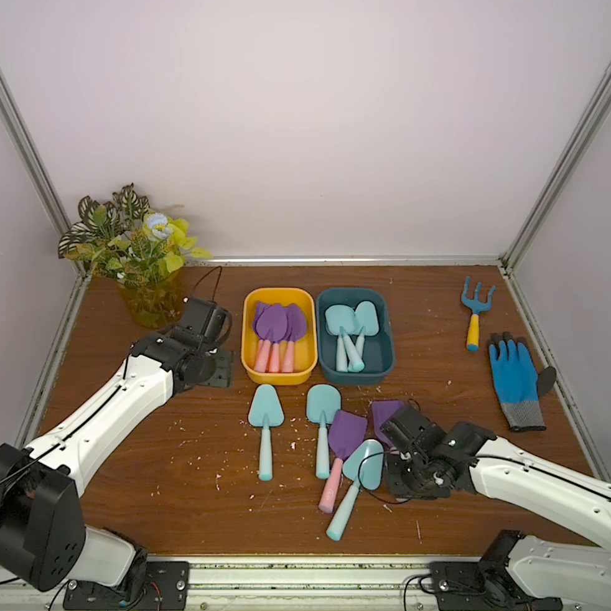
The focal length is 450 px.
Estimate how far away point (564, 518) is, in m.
0.492
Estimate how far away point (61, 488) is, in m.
0.417
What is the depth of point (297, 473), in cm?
87.1
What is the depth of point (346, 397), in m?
0.972
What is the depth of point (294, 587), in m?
0.764
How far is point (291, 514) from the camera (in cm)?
82.5
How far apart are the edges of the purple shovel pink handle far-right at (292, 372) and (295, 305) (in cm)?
18.1
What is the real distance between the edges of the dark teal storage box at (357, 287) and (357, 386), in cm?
23.9
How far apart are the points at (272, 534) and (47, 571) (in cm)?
46.6
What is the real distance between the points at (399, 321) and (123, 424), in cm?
77.1
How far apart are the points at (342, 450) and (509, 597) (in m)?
0.341
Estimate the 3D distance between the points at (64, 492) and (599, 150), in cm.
112.8
